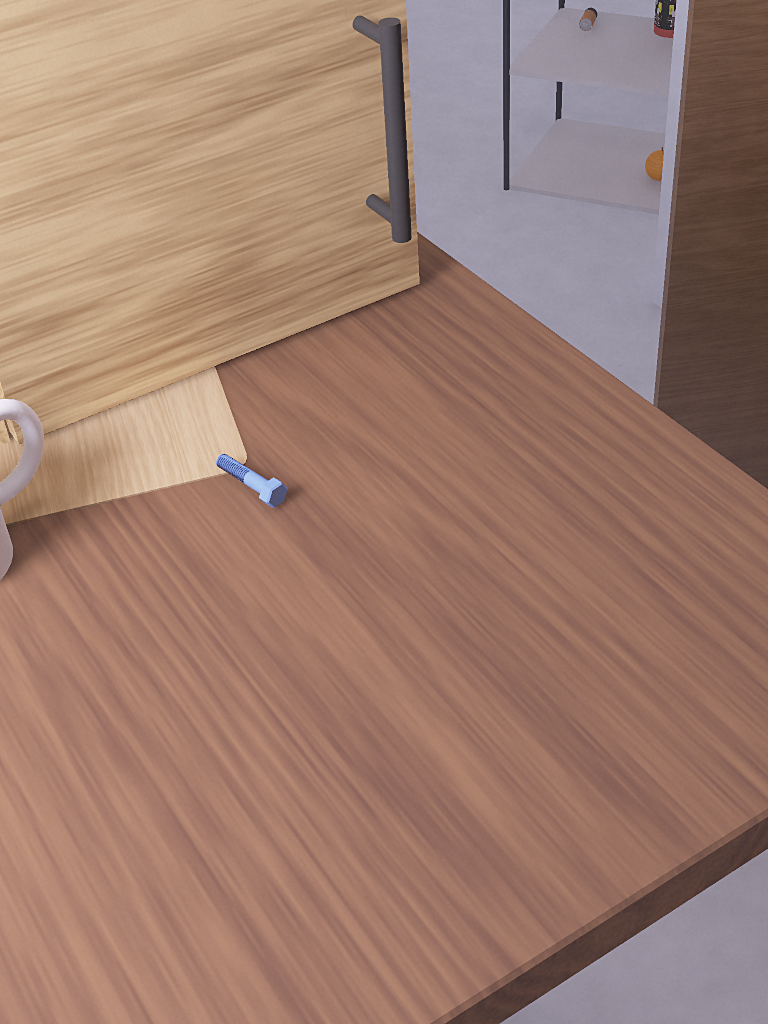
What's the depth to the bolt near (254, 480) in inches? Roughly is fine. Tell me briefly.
The bolt near (254, 480) sits 27 inches from the camera.

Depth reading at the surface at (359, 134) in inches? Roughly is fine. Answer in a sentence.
Seen from the camera, the surface at (359, 134) lies at a depth of 29 inches.

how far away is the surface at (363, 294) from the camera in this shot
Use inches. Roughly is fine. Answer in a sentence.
Seen from the camera, the surface at (363, 294) lies at a depth of 32 inches.

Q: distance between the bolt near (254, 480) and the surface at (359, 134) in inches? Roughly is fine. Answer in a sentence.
The estimated distance from the surface at (359, 134) to the bolt near (254, 480) is 8 inches.

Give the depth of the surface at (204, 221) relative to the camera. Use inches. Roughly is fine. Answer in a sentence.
The z-distance from the camera to the surface at (204, 221) is 28 inches.

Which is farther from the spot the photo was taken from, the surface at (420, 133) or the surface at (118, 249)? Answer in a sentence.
From the camera's viewpoint, the farther of the surface at (420, 133) and the surface at (118, 249) is the surface at (420, 133).

